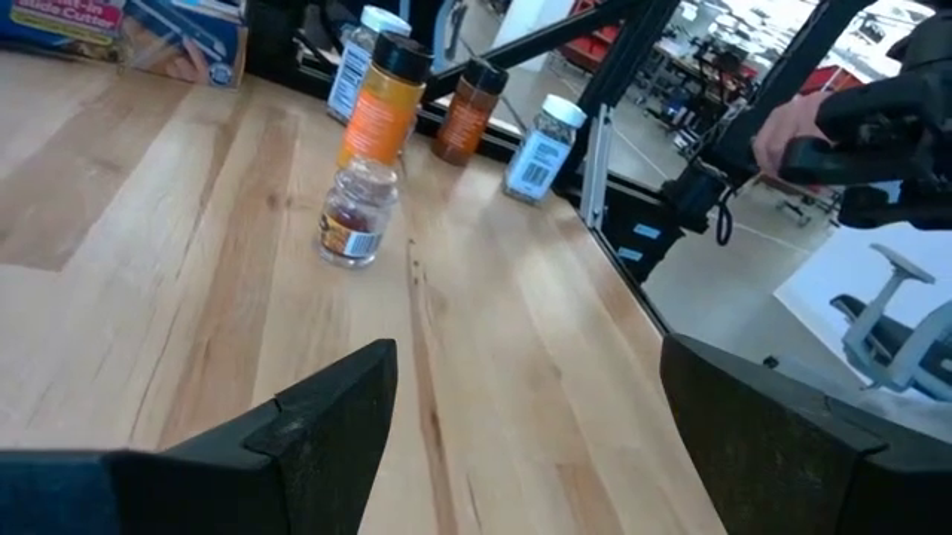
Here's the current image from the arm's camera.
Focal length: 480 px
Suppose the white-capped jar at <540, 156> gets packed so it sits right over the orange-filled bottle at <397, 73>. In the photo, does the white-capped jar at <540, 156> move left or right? left
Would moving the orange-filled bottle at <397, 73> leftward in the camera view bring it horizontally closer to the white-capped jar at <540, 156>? no
